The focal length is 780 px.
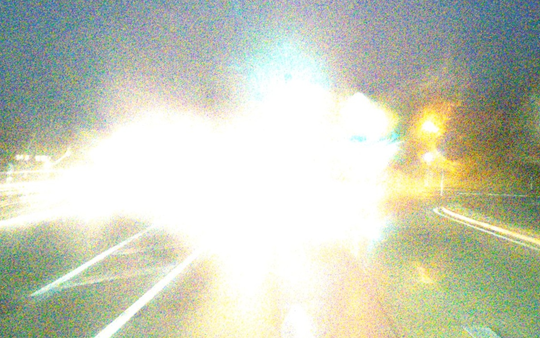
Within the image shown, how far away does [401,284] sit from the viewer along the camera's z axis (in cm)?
1020

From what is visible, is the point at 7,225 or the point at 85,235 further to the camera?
the point at 7,225

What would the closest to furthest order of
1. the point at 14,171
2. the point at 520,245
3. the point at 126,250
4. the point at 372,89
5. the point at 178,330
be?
the point at 178,330
the point at 126,250
the point at 520,245
the point at 14,171
the point at 372,89

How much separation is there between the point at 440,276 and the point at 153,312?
14.6 feet

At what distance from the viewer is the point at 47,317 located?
309 inches

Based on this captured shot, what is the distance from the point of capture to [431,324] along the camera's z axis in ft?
24.7

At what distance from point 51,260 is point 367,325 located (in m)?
6.37

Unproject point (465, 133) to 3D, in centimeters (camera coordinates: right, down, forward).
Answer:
(1577, -276, 6186)

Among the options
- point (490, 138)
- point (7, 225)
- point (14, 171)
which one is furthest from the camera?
point (490, 138)

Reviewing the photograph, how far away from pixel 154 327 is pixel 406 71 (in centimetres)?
3729

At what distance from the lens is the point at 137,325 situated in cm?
746

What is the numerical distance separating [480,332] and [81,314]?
3991 millimetres

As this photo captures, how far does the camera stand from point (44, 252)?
43.5 feet

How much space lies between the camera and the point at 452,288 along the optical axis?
9713mm

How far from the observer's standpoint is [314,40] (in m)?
43.5

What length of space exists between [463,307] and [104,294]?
407 centimetres

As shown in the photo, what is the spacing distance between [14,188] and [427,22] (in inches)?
1077

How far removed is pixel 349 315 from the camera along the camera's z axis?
7985mm

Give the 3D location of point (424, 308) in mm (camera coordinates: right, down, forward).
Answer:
(1682, 1448, 8422)

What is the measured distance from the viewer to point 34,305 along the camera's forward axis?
8519mm

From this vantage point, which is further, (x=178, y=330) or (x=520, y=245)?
(x=520, y=245)

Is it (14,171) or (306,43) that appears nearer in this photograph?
(14,171)

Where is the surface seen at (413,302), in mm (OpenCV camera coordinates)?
(1647, 1454, 8862)
